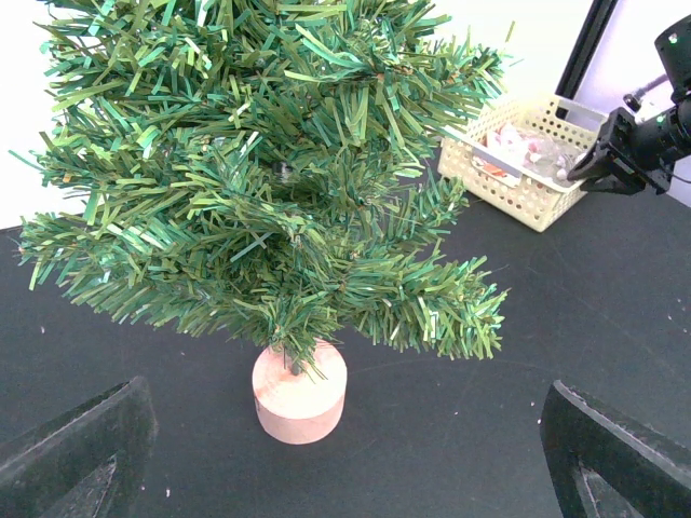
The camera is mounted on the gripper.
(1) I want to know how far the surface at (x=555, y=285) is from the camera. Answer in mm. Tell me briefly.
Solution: Looking through the camera, the surface at (x=555, y=285) is about 531 mm away.
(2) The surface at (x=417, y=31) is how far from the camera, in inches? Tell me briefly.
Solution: Along the camera's viewing axis, the surface at (x=417, y=31) is 7.1 in out.
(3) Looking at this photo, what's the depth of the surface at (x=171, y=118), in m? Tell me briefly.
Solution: The depth of the surface at (x=171, y=118) is 0.164 m.
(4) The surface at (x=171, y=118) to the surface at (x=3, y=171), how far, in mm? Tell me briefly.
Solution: The real-world distance between the surface at (x=171, y=118) and the surface at (x=3, y=171) is approximately 511 mm.
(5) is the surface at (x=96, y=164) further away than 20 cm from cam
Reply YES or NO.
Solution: NO
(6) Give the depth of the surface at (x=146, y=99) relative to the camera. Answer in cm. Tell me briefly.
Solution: Along the camera's viewing axis, the surface at (x=146, y=99) is 15.6 cm out.
